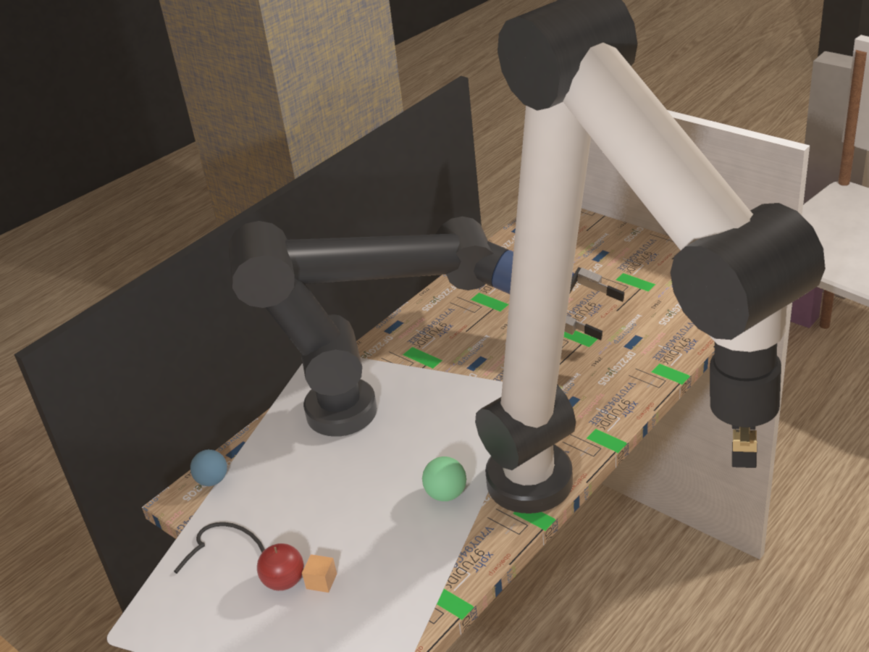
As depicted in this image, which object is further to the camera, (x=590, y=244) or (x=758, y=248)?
(x=590, y=244)

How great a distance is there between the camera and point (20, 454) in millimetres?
3064

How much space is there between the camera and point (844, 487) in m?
2.665

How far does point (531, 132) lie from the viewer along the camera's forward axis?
1.230 metres

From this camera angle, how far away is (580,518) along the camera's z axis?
2.674m

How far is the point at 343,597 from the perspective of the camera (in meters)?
1.564

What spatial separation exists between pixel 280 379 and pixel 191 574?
2.082ft

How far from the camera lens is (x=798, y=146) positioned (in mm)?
1911

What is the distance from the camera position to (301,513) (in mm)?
1699

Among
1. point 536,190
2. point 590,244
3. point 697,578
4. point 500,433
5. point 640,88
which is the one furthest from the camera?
point 697,578

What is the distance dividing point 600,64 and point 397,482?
2.682ft

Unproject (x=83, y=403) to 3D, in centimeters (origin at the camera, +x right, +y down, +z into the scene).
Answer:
(-57.5, 12.8, 184.3)

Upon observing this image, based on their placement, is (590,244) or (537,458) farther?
(590,244)

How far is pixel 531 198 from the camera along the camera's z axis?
129.1cm

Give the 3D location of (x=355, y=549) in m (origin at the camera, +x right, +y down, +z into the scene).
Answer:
(-0.114, 0.324, 1.632)

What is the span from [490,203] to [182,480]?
7.385 feet

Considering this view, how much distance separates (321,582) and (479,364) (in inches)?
20.84
